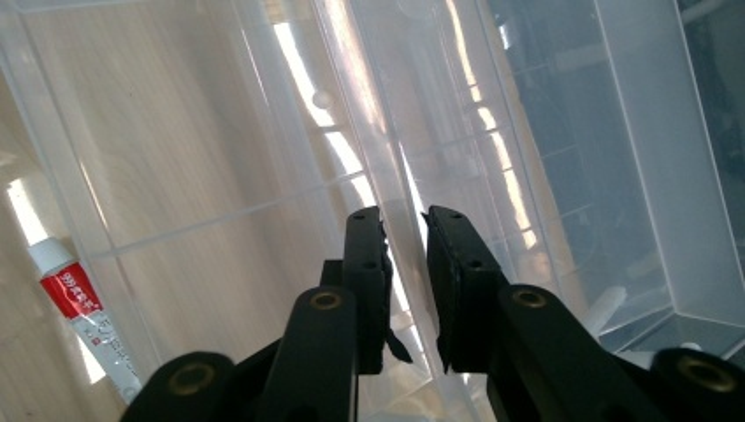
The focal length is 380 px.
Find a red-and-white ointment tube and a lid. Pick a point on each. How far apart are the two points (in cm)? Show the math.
Red-and-white ointment tube: at (65, 283), depth ≈ 20.1 cm
Lid: at (50, 255), depth ≈ 20.1 cm
Difference in the image plane ≈ 1.7 cm
Depth difference = 20.1 - 20.1 = 0.0 cm
Distance = √(difference in the image plane² + depth difference²) = √(1.7² + 0.0²) = 1.7 cm
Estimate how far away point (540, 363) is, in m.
0.06
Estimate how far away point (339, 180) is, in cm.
27.0
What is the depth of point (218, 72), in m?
0.26
